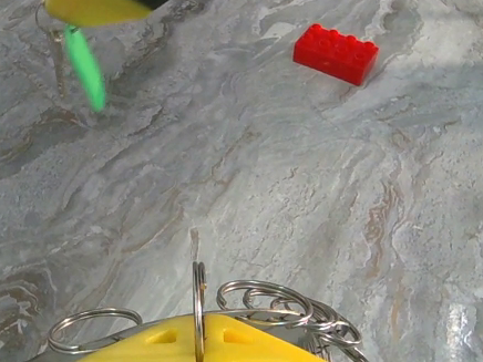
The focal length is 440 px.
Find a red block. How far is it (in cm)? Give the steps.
Pixel: (338, 55)
Endpoints: (297, 41), (372, 66)
Span in the image = √((372 - 297)² + (66 - 41)²) = 79 px
Actual span ≈ 6.6 cm
Depth = focal length · actual span / span in the image = 440 · 6.6 / 79 = 36.8 cm
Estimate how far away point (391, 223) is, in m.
0.291
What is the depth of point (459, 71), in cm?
36.5
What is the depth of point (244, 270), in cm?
28.2
